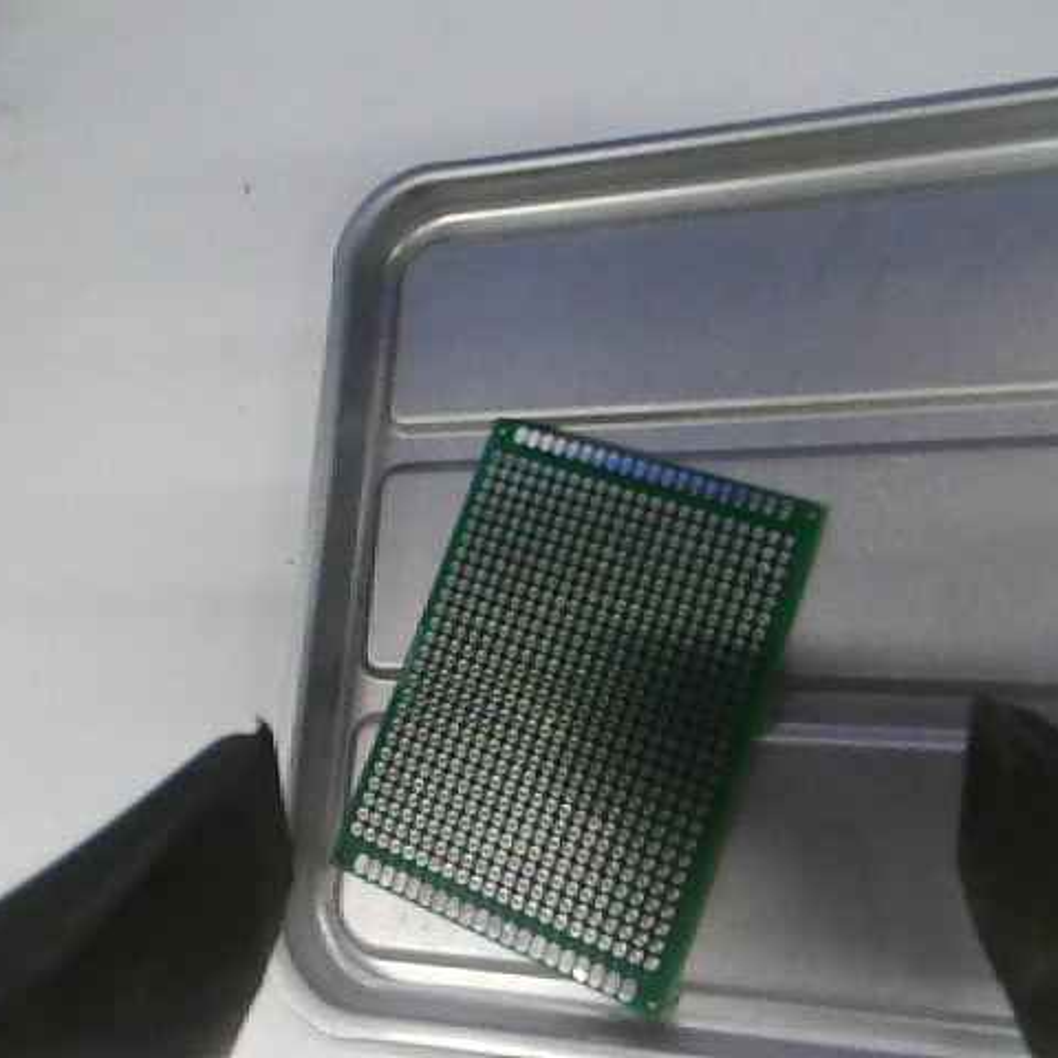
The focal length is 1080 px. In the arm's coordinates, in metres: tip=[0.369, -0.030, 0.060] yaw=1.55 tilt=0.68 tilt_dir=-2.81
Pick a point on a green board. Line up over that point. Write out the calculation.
Green board: at (552, 776)
Where the gripper would land: (725, 803)
Gap right in the image ≈ -0.029 m
Gap up in the image ≈ 0.004 m
Image right, in the arm's axes = (cos(yaw), sin(yaw)) = (cos(1.55), sin(1.55)) = (0.021, 1.000)
Image up, in the arm's axes = (-sin(yaw), cos(yaw)) = (-1.000, 0.021)
Move = gap right · image right + gap up · image up = -0.029 · (0.021, 1.000) + 0.004 · (-1.000, 0.021) = (-0.005, -0.029) m
Goal = tip + move = (0.369, -0.030) + (-0.005, -0.029) = (0.364, -0.059) m
Length of the move = √((-0.005)² + (-0.029)²) = 0.029 m
Already lined up (within 0.02 m)? 0.029 ≥ 0.02, so no
